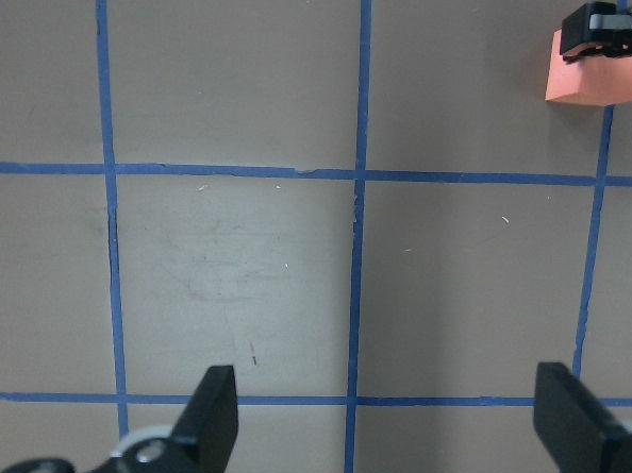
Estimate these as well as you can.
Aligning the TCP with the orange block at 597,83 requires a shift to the right.
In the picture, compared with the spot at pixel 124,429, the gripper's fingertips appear higher.
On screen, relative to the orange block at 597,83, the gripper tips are lower.
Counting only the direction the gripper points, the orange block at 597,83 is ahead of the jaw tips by 12 in.
